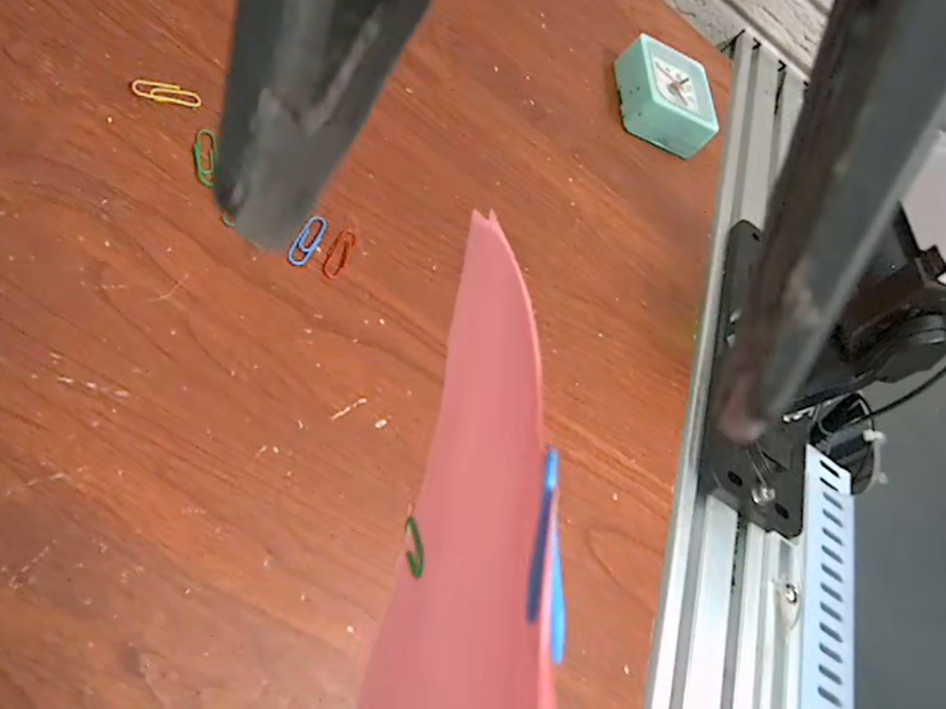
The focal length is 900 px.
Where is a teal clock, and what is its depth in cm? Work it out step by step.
Location: (664, 96)
Opposite edges: (614, 71), (718, 126)
Span in pixels = √((718 - 614)² + (126 - 71)²) = 118 px
True span ≈ 7.5 cm
Depth = focal length × true span / span in pixels = 900 × 7.5 / 118 = 57.2 cm
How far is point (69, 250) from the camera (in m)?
0.331
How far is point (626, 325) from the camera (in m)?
0.488
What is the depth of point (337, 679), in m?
0.319
